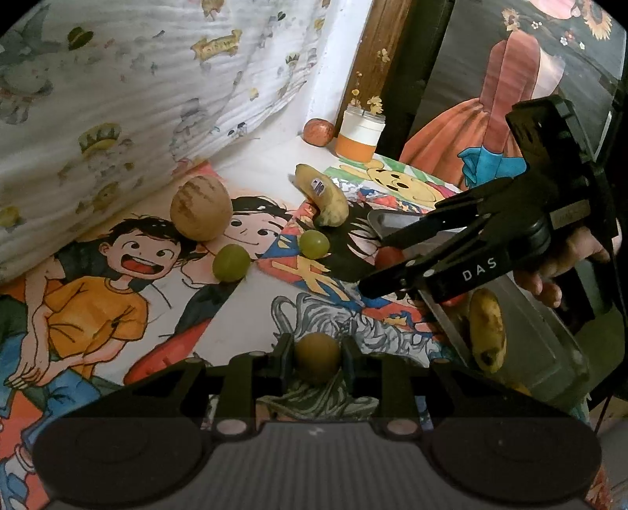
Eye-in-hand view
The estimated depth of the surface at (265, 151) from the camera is 17.3 inches.
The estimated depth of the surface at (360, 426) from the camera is 2.3 inches.
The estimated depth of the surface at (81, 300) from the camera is 5.5 inches.
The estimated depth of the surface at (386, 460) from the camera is 1.8 inches.
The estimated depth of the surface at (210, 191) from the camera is 8.0 inches.
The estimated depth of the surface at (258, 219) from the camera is 11.0 inches.
